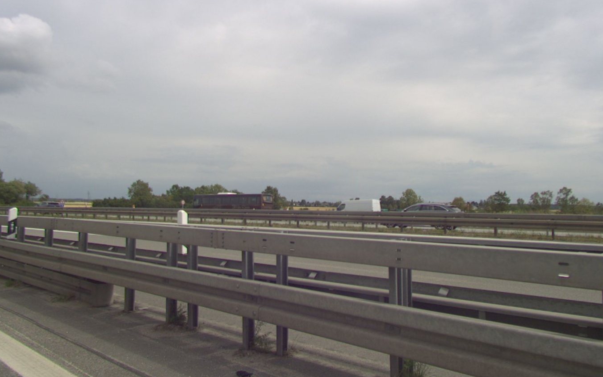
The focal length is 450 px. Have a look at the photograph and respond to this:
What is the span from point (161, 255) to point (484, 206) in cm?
1705

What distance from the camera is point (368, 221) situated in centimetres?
2092

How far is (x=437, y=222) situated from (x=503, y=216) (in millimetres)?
2529

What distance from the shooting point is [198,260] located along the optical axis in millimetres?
11039

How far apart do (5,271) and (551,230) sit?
16802 millimetres

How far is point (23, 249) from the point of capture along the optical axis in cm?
709

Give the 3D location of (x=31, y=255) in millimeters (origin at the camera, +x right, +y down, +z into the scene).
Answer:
(-4342, 1047, 7043)

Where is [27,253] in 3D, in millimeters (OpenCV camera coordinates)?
(-4481, 1042, 7162)

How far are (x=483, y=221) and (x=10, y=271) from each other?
15.9 m

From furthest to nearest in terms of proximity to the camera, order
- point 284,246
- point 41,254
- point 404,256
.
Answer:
1. point 284,246
2. point 404,256
3. point 41,254

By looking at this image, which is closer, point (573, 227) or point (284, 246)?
point (284, 246)

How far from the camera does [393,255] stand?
1207 centimetres

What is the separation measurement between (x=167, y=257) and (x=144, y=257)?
2.00 feet

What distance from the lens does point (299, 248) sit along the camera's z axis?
13960 mm

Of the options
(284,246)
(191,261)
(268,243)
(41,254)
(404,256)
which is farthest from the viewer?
(268,243)

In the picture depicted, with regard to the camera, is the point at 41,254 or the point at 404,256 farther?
the point at 404,256

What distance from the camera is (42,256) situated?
21.7ft

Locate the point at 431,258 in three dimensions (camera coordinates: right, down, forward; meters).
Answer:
(3.35, 1.76, 11.52)

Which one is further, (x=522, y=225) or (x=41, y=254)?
(x=522, y=225)

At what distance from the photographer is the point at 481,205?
23214 millimetres

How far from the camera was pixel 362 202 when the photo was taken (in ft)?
154

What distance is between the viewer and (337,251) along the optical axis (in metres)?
13.1

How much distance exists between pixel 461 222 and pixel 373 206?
27.6 meters
